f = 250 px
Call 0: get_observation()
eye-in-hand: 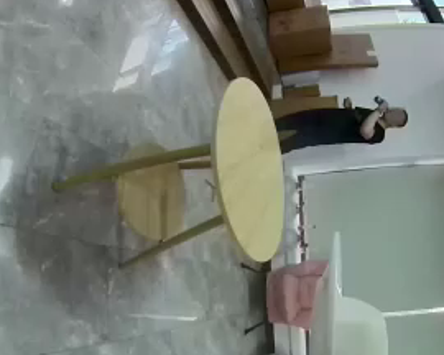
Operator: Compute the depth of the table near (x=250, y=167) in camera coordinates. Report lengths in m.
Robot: I'd say 0.74 meters.
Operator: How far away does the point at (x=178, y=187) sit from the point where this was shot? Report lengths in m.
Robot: Depth: 1.10 meters.
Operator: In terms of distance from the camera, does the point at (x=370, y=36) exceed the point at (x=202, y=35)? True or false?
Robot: True
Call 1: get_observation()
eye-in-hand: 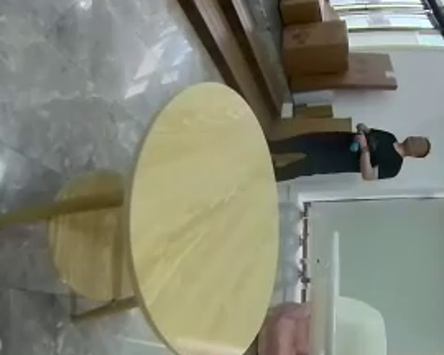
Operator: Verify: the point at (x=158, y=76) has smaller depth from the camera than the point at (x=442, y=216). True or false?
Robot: True
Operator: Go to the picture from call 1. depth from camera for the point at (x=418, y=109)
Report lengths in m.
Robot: I'd say 2.25 meters.
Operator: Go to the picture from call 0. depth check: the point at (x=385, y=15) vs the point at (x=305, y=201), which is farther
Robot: The point at (x=385, y=15) is farther.
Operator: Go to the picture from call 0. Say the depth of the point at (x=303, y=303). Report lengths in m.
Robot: Somewhere near 1.93 meters.
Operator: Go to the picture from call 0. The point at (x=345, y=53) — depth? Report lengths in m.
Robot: About 2.78 meters from the camera.
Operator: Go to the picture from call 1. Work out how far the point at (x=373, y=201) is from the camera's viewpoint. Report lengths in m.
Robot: 2.19 meters.
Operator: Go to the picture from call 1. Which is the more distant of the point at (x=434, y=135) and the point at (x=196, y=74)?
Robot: I think the point at (x=434, y=135).
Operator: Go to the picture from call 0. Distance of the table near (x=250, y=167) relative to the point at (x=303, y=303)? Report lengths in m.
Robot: Roughly 1.75 meters in a straight line.
